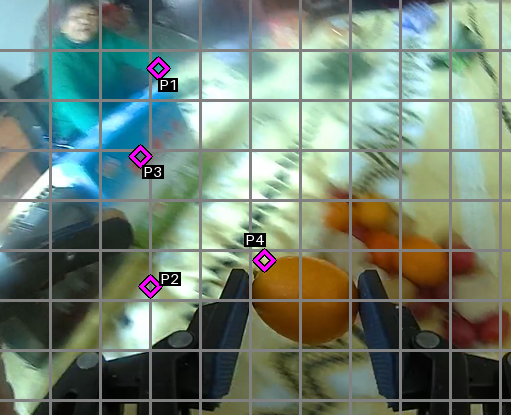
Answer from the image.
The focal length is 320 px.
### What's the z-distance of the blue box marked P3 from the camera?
roughly 36.7 cm

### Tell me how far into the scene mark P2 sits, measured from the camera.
roughly 33.2 cm

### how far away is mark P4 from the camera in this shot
roughly 31.4 cm

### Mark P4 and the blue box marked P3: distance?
roughly 19.8 cm

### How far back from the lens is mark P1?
roughly 131.0 cm

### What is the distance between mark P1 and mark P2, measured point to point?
roughly 126.2 cm

